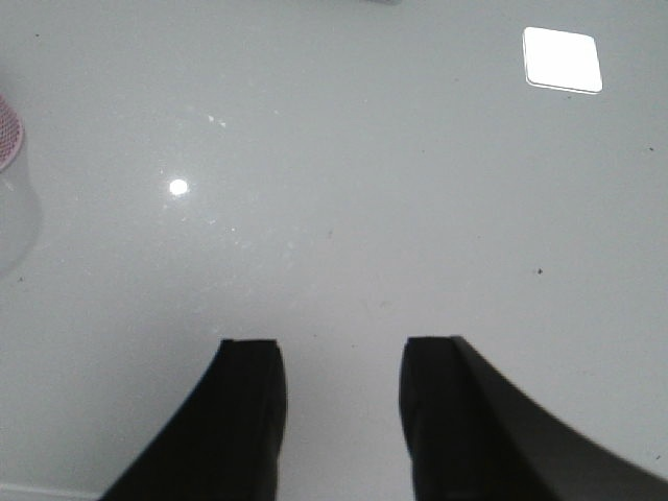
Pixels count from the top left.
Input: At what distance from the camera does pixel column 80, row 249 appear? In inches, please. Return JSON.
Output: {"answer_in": 13.4}
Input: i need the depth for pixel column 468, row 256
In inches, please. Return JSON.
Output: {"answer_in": 14.4}
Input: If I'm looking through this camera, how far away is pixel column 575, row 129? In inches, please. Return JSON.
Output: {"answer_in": 16.9}
